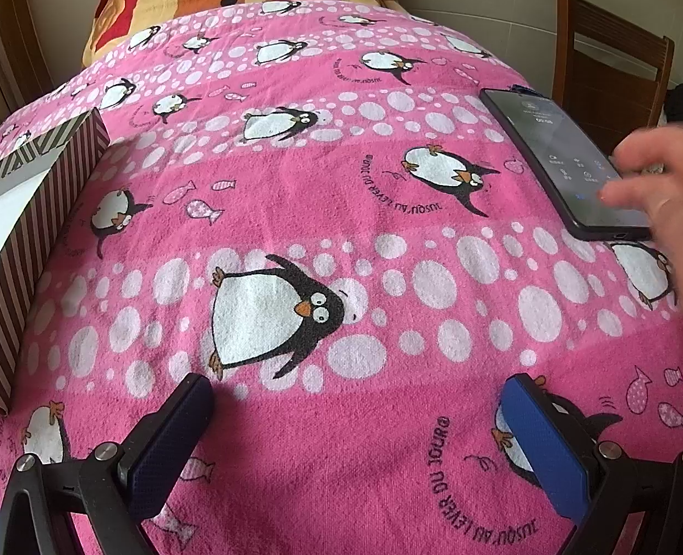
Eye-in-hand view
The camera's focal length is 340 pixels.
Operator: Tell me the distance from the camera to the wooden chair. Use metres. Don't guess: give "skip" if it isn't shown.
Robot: 0.546
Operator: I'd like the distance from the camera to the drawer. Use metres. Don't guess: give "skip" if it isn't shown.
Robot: skip
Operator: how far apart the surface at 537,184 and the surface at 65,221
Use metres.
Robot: 0.297
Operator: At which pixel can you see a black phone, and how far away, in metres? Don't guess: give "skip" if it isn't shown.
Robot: 564,161, 0.171 metres
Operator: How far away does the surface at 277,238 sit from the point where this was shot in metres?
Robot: 0.147
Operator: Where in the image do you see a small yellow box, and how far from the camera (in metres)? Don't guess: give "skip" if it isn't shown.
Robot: skip
